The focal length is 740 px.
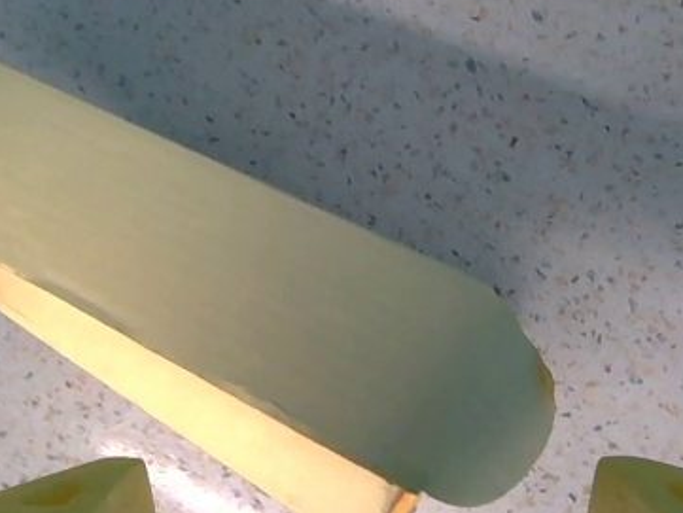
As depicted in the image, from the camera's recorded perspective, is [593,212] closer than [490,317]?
No

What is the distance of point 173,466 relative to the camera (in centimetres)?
26.2

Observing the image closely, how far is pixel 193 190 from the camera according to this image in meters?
0.145

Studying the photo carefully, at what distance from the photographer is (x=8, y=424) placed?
280 millimetres

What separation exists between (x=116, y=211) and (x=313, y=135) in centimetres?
12.0

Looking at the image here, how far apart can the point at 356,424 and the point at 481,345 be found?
0.084 ft

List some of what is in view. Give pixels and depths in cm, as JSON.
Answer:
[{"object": "paper box", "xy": [188, 269], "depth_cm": 13.8}]

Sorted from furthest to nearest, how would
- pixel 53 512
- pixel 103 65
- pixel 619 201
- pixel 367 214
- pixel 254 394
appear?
pixel 103 65 > pixel 367 214 > pixel 619 201 > pixel 254 394 > pixel 53 512

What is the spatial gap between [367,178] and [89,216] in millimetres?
121

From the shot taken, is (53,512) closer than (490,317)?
Yes

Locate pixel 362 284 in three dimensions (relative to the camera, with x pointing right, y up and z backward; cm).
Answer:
(0.4, -0.5, -13.3)

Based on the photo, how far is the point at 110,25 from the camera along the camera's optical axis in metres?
0.277

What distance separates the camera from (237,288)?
13.5 cm

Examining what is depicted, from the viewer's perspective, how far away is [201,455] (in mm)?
260

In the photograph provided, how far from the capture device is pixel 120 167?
0.490 feet

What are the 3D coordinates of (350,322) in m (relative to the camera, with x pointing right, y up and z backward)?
(0.002, -0.011, -0.131)

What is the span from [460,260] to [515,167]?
35 mm

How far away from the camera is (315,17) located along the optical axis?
0.257m
